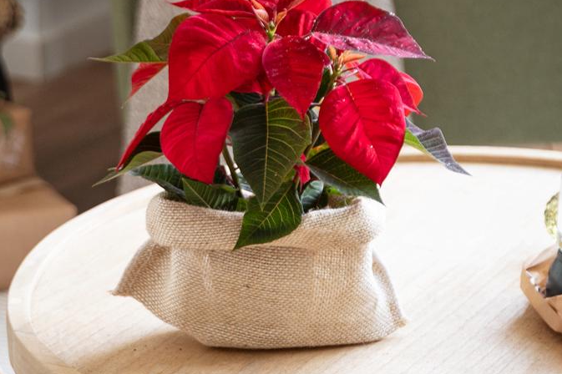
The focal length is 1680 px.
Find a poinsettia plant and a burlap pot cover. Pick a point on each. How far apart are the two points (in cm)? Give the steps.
Poinsettia plant: at (278, 103), depth ≈ 109.8 cm
Burlap pot cover: at (265, 277), depth ≈ 115.0 cm
Difference in the image plane ≈ 11.9 cm
Depth difference = 115.0 - 109.8 = 5.2 cm
Distance = √(difference in the image plane² + depth difference²) = √(11.9² + 5.2²) = 13.0 cm
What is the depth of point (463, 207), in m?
1.386
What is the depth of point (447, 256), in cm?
130.4
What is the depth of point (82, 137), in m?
2.522
